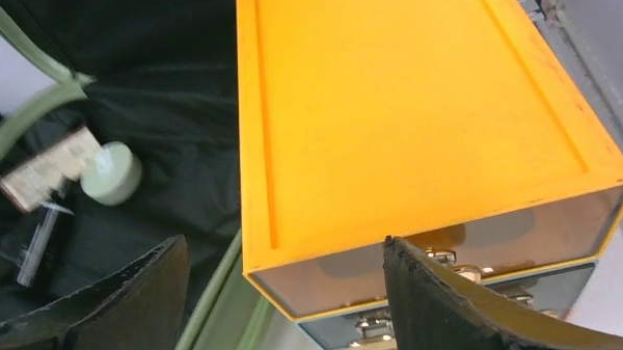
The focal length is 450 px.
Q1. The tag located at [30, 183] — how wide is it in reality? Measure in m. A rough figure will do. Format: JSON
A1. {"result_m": 0.05}

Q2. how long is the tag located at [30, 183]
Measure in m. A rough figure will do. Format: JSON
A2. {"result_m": 0.13}

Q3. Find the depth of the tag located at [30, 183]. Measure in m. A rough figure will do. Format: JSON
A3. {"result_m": 0.56}

